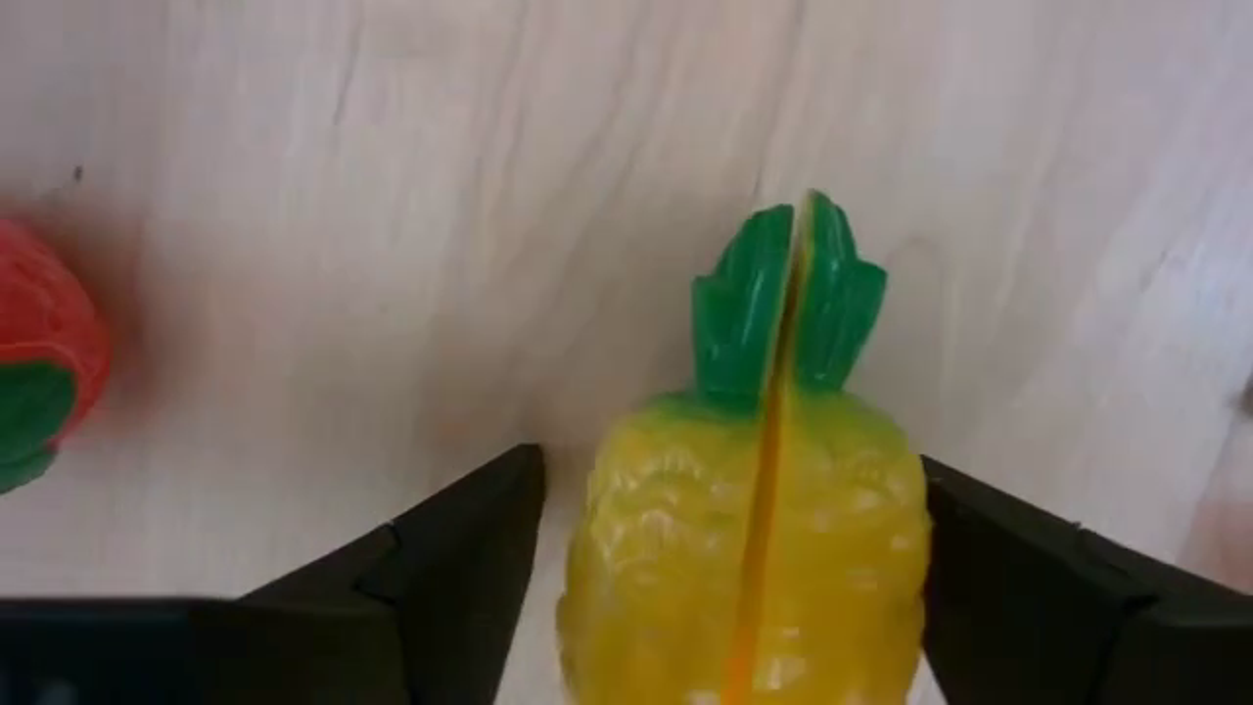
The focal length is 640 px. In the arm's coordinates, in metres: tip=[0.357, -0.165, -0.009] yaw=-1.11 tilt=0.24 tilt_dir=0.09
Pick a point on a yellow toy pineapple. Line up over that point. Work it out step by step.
Yellow toy pineapple: pixel (754, 529)
Spot straight below the gripper: (691, 469)
Offset right in the picture ≈ 0.000 m
Offset up in the picture ≈ 0.007 m (measured parallel to the ground, though from here the point appears below the landing spot)
Picture right, in the arm's axes = (cos(yaw), sin(yaw)) = (cos(-1.11), sin(-1.11)) = (0.445, -0.896)
Picture up, in the arm's axes = (-sin(yaw), cos(yaw)) = (0.896, 0.445)
Move = offset right × picture right + offset up × picture up = 0.000 × (0.445, -0.896) + 0.007 × (0.896, 0.445) = (0.006, 0.003) m
Goal = tip + move = (0.357, -0.165) + (0.006, 0.003) = (0.363, -0.162) m
Distance to move = √(0.006² + 0.003²) = 0.007 m
Lined up before moving (within 0.02 m)? 0.007 < 0.02, so yes
